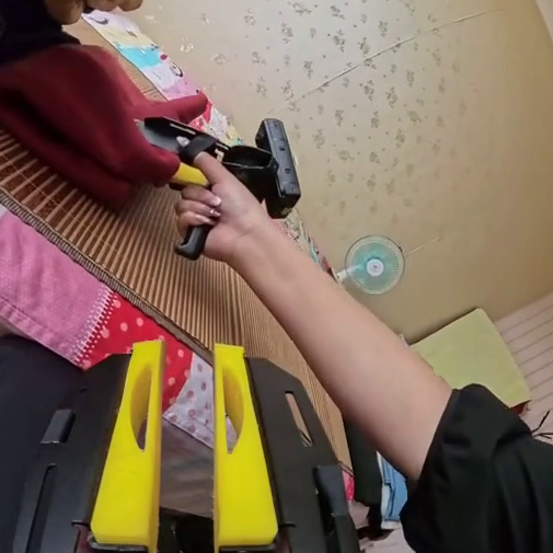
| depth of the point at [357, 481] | 0.761 m |
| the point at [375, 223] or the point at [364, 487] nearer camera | the point at [364, 487] |
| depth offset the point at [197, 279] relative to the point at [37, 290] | 0.254 m |
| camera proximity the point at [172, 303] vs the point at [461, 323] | the point at [172, 303] |
